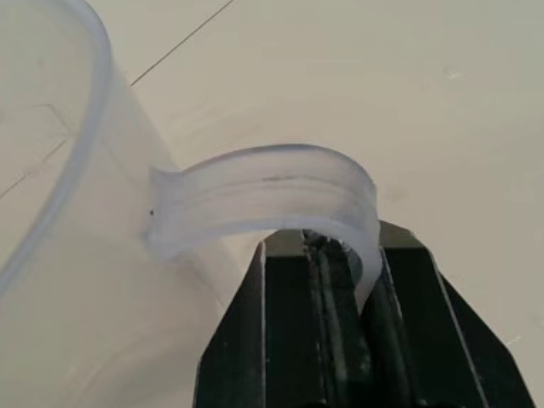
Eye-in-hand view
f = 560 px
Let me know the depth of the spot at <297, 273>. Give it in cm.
Around 6.7 centimetres.
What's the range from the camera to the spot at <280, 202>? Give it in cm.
Around 7.1 centimetres.
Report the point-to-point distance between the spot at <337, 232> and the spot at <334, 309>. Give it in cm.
Around 1.0 centimetres.
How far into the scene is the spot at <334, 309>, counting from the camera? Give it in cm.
Around 6.4 centimetres.
